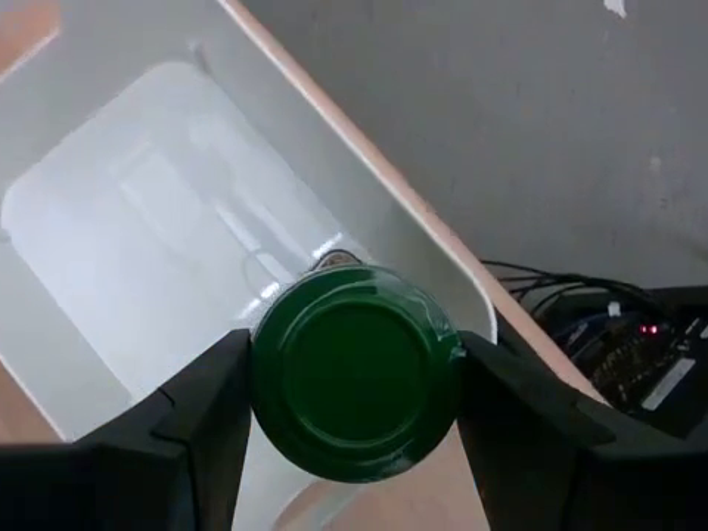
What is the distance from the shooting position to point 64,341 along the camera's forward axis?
198 mm

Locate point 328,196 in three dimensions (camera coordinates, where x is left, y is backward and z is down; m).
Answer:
(0.011, -0.202, -0.029)

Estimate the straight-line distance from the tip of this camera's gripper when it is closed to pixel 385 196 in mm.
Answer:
56

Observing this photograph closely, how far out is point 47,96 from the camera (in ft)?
0.62

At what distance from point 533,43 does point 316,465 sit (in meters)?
1.24

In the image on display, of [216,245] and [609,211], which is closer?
[216,245]

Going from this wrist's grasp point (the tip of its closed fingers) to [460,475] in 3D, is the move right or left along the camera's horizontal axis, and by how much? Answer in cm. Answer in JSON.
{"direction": "right", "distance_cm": 4.7}

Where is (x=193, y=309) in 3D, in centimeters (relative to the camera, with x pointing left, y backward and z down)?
(7.4, -21.4, 2.0)

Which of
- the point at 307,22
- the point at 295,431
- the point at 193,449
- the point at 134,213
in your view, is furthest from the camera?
the point at 307,22

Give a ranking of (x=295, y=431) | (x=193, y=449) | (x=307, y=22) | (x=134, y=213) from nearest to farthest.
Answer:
(x=193, y=449), (x=295, y=431), (x=134, y=213), (x=307, y=22)

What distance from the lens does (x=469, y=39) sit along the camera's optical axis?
111.6 centimetres

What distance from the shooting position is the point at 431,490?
0.22 m

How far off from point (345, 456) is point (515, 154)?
1.10 meters

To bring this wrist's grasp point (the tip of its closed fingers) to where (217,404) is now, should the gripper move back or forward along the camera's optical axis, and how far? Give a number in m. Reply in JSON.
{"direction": "back", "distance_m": 0.038}

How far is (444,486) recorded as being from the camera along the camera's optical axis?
217 millimetres

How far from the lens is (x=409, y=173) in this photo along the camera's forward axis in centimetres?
107.6

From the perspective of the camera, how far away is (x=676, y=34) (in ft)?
3.78

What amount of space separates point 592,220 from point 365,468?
3.706 ft

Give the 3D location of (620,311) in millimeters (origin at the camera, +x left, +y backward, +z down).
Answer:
(-399, -756, 70)

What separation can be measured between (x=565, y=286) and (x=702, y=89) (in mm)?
696

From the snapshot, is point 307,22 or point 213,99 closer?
point 213,99

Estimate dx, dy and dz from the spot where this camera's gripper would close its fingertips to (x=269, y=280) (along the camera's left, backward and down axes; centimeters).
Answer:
(3.9, -10.7, -1.2)

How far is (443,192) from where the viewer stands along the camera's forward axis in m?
1.07

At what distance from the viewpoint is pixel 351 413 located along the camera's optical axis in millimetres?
94

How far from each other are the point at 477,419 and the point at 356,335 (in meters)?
0.03

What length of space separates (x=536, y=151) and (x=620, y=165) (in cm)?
18.7

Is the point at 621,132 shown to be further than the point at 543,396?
Yes
